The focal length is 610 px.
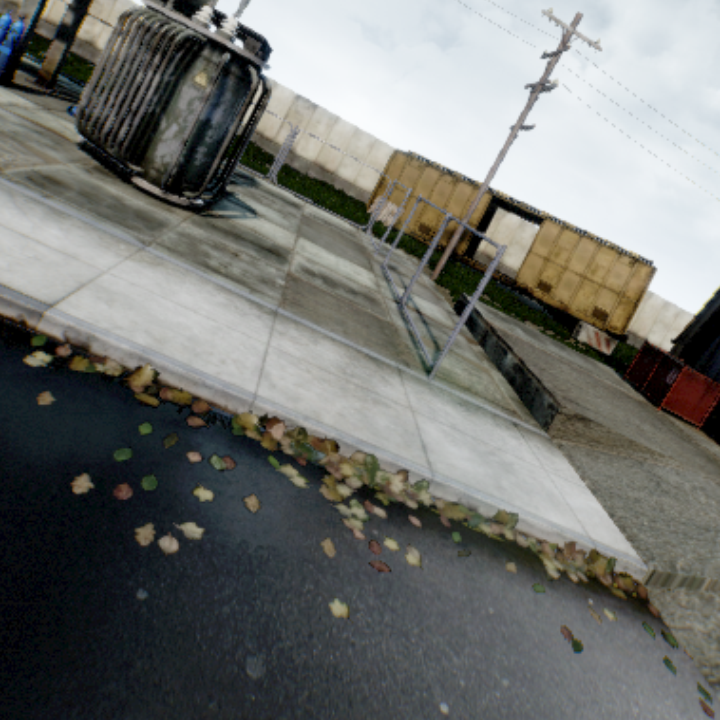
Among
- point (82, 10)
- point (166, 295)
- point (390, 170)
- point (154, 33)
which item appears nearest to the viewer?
point (166, 295)

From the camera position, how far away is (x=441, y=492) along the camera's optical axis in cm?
609

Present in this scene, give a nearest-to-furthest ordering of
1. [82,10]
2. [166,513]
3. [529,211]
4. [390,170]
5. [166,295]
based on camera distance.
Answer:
[166,513], [166,295], [82,10], [529,211], [390,170]

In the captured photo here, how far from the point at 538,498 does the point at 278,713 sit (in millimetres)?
4246

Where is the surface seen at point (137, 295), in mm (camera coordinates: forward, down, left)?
(6442, -707, 2255)

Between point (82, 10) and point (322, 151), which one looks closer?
point (82, 10)

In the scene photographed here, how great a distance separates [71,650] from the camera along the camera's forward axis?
309 cm

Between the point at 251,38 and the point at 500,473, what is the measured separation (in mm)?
11340

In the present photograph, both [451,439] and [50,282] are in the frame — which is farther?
[451,439]

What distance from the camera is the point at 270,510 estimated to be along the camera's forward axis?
4705mm

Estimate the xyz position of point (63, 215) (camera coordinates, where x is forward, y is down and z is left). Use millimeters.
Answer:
(7499, -1787, 3549)

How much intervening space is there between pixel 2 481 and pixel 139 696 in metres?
1.47

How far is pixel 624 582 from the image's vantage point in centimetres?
644

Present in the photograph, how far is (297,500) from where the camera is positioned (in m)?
4.97

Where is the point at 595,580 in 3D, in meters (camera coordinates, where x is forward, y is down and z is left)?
(6.24, 2.13, -2.35)

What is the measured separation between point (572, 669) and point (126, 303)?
4.96 m

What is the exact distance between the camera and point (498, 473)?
22.7 ft

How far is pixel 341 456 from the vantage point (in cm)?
578

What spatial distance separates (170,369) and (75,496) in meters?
1.72

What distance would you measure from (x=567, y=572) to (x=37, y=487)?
4626 millimetres

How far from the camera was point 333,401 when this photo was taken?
6.46 meters

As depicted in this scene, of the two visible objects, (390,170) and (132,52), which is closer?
(132,52)

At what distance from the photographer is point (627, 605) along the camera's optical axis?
6105 mm
